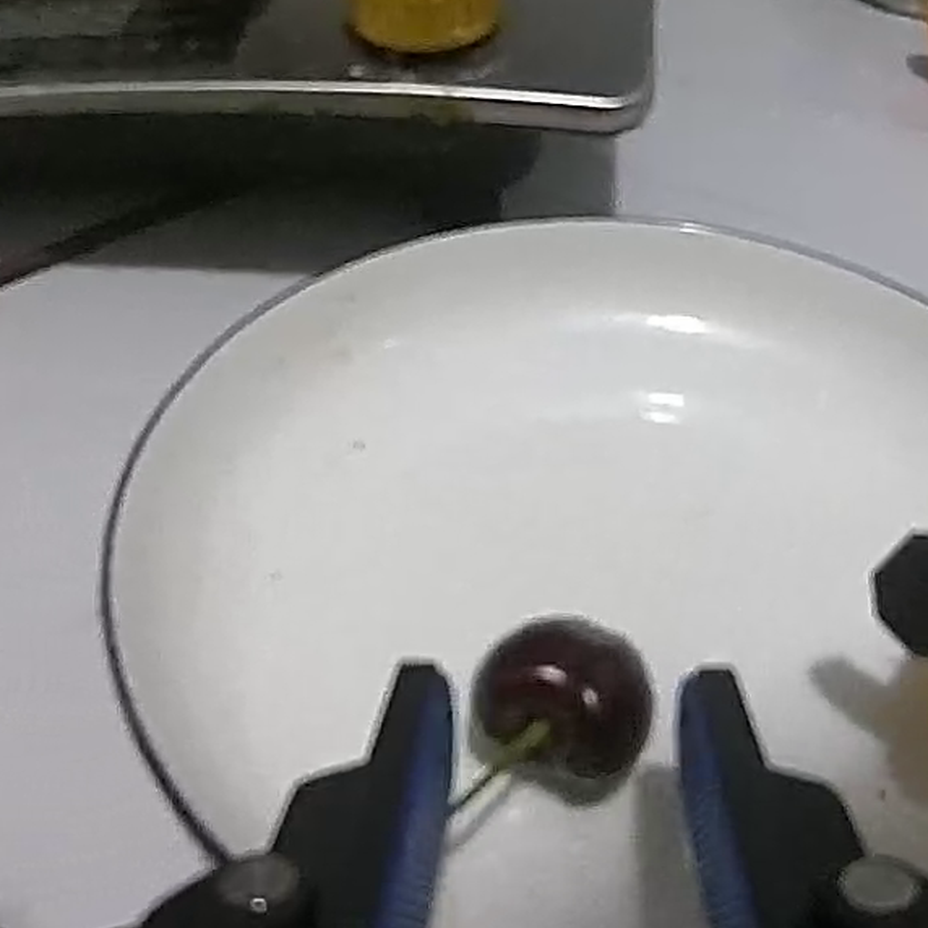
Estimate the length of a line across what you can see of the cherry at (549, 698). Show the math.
True size ≈ 2.6 cm
Edges: (476, 673), (649, 732)
Size in pixels = sqrt((649 - 476)^2 + (732 - 673)^2) = 183 px
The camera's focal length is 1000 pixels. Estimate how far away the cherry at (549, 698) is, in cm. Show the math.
Distance from the camera = focal length * true size / size in pixels = 1000 * 2.6 / 183 = 14.2 cm
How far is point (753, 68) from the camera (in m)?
0.44
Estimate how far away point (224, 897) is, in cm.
7.5
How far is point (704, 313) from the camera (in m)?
0.23
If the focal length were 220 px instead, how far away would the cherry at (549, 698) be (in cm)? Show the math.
Distance from the camera = focal length * true size / size in pixels = 220 * 2.6 / 183 = 3.1 cm
